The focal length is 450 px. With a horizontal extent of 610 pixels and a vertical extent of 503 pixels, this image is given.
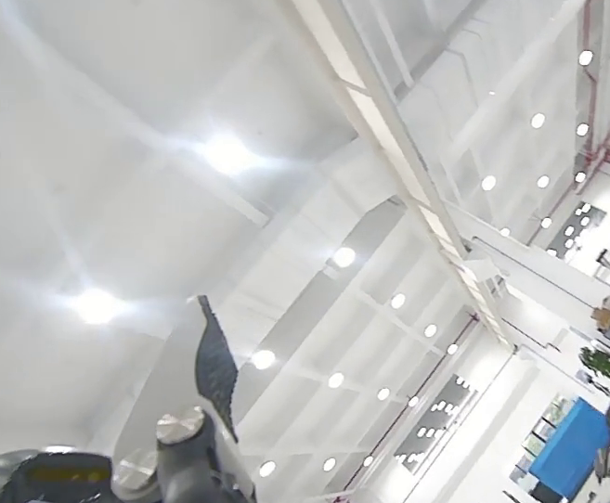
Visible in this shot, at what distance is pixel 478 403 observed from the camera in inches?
287.34

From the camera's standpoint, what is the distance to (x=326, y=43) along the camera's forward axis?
464.3 cm

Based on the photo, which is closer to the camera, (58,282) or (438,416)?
(58,282)

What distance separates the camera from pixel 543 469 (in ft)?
6.37

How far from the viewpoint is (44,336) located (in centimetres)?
556.5

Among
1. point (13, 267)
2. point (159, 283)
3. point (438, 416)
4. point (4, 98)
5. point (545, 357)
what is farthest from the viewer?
point (438, 416)

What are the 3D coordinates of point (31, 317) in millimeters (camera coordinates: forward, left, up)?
(5391, 2934, -721)

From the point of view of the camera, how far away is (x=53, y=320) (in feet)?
18.17

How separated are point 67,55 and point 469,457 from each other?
762.2cm

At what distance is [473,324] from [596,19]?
20.510 feet

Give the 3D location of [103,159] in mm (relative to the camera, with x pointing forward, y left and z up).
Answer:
(4972, 1980, 938)

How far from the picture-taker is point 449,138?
6627 millimetres

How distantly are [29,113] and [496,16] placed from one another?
18.955 ft

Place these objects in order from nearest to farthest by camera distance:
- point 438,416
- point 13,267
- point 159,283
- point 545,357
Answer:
point 13,267 → point 159,283 → point 545,357 → point 438,416

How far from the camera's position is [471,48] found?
605.3 cm

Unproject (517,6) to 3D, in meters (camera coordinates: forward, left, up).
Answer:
(6.044, -3.109, 3.665)

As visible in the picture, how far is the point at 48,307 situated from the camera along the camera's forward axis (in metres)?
5.44

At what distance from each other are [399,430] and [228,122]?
235.20 inches

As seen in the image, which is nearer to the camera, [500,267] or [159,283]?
[159,283]

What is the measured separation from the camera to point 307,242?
5.98m

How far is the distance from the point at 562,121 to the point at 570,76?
2.723 feet

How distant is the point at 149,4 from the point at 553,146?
7.31 metres

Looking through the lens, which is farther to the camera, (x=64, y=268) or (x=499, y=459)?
(x=499, y=459)
